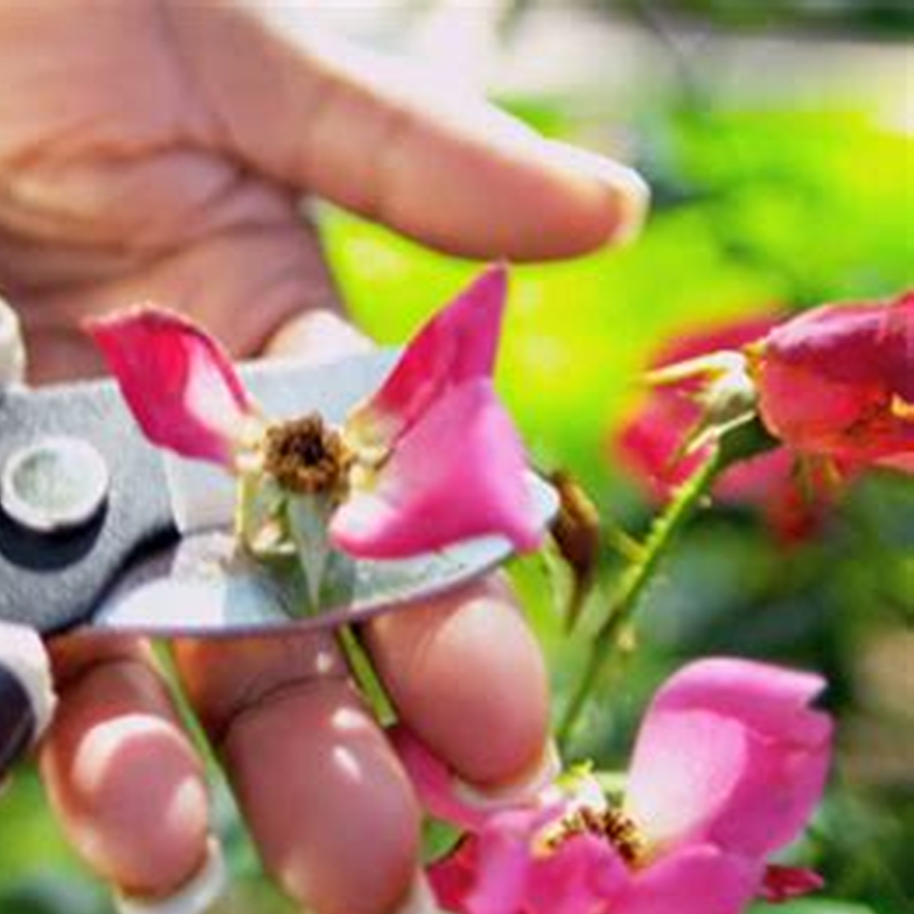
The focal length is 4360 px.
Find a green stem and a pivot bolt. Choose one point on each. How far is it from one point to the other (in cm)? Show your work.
Green stem: at (639, 586), depth ≈ 46.8 cm
Pivot bolt: at (54, 485), depth ≈ 47.8 cm
Gap in the image plane ≈ 6.4 cm
Depth gap = 47.8 - 46.8 = 1.0 cm
Total distance = sqrt(gap in the image plane^2 + depth gap^2) = sqrt(6.4^2 + 1.0^2) = 6.5 cm
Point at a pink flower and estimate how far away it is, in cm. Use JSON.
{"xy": [379, 449], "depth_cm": 46.1}
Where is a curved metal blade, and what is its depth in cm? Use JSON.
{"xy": [253, 604], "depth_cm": 45.4}
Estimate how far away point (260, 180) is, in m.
0.57
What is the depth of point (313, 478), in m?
0.46
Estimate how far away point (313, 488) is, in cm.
46.3
